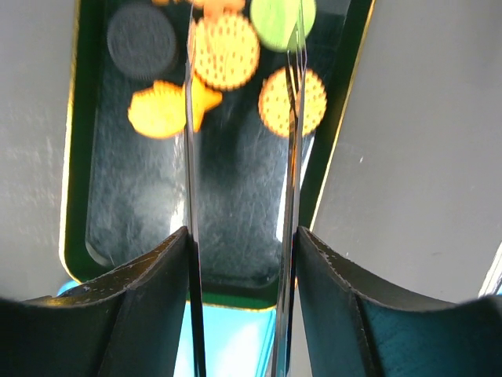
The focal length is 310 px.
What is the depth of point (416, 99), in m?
0.239
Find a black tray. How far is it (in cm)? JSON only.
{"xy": [126, 176], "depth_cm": 23.2}
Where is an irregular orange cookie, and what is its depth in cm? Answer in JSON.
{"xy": [155, 114], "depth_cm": 20.5}
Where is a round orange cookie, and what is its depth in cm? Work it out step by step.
Pixel: (227, 45)
Opposite edges: (192, 60), (259, 43)
Apparent span = √((259 − 192)² + (60 − 43)²) = 69 px
True span ≈ 4.6 cm
Distance from the camera = focal length × true span / apparent span = 310 × 4.6 / 69 = 20.7 cm
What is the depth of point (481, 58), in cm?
23.5
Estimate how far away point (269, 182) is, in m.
0.244
